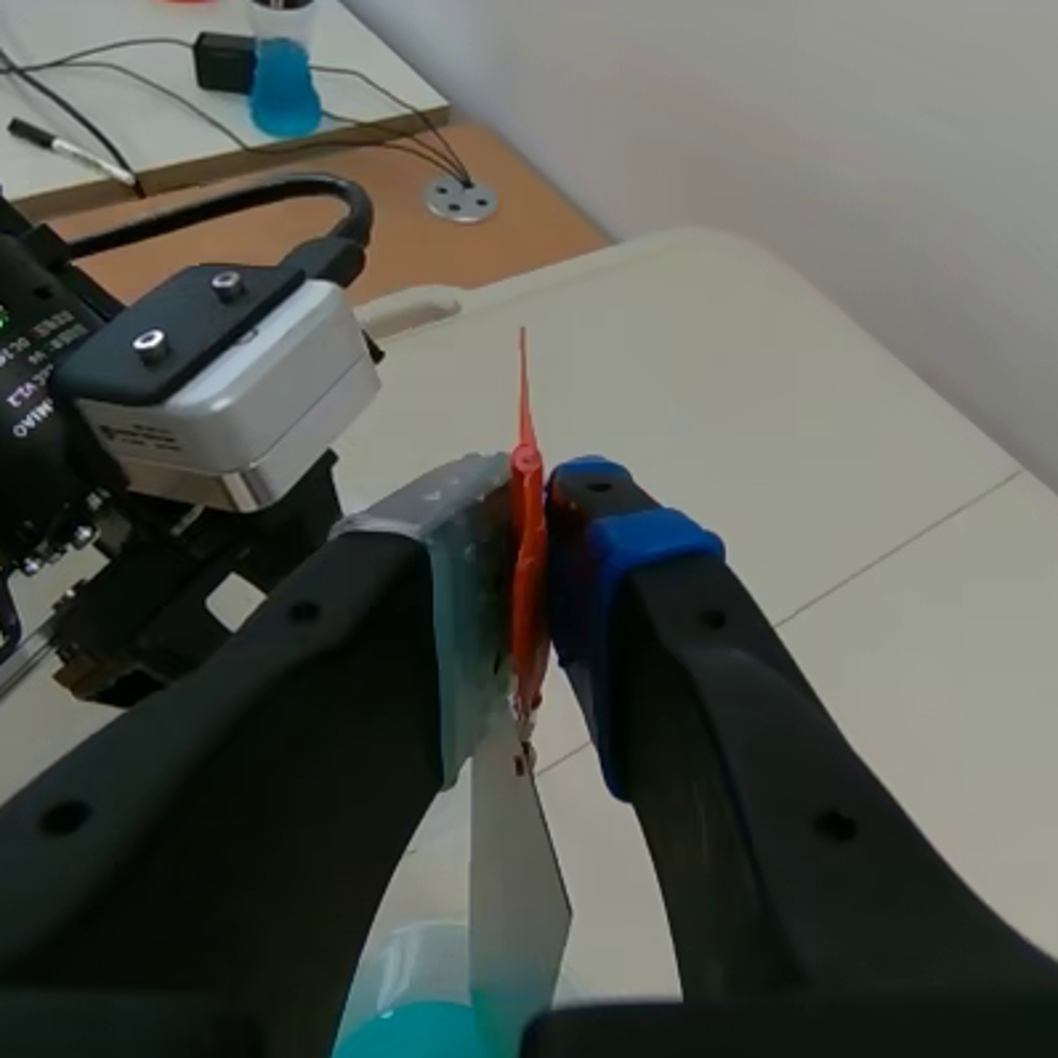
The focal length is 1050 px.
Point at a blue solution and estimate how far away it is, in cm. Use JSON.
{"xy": [285, 94], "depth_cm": 105.7}
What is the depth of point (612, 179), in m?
1.03
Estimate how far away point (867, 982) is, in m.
0.06
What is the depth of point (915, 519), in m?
0.57
